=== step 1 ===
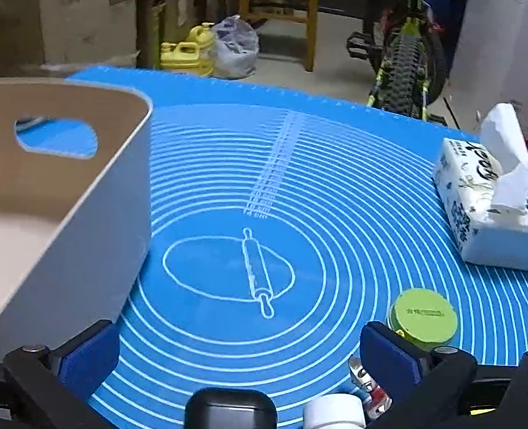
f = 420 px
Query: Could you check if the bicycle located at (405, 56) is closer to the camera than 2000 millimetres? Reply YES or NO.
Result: YES
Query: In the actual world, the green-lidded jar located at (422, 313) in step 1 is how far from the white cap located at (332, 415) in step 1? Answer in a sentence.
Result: The distance separating the green-lidded jar located at (422, 313) in step 1 and the white cap located at (332, 415) in step 1 is roughly 109 millimetres.
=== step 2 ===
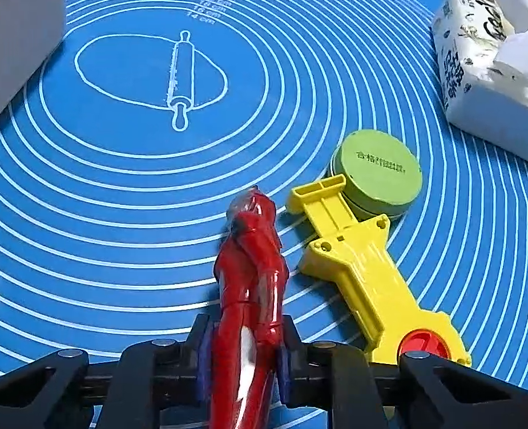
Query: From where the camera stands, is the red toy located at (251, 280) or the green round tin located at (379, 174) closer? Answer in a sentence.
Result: Looking at the red toy located at (251, 280) and the green round tin located at (379, 174), the camera sits closer to the red toy.
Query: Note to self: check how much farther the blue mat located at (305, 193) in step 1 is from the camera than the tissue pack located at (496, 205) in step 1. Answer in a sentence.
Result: The blue mat located at (305, 193) in step 1 is farther from the camera than the tissue pack located at (496, 205) in step 1 by 87 millimetres.
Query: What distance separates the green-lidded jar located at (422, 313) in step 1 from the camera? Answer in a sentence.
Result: The green-lidded jar located at (422, 313) in step 1 appears at a camera distance of 269 millimetres.
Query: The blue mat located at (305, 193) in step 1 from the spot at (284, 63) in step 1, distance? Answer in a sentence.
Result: The distance of the blue mat located at (305, 193) in step 1 from the spot at (284, 63) in step 1 is about 1760 millimetres.
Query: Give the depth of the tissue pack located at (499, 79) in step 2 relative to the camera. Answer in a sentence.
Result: The tissue pack located at (499, 79) in step 2 sits 235 millimetres from the camera.
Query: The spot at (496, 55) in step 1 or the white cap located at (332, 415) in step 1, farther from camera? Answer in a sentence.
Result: As for the spot at (496, 55) in step 1 and the white cap located at (332, 415) in step 1, the farther away is the spot at (496, 55) in step 1.
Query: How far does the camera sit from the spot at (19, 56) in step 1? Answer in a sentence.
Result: The spot at (19, 56) in step 1 lies at roughly 868 millimetres from the camera.
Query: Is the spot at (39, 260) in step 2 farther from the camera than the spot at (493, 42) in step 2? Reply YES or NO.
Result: NO
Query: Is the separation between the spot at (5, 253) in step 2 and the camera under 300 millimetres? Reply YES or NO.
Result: YES
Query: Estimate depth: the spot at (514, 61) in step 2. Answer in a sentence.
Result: The z-distance from the camera to the spot at (514, 61) in step 2 is 221 millimetres.
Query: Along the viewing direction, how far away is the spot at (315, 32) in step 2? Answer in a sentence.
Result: The camera is separated from the spot at (315, 32) in step 2 by 294 millimetres.
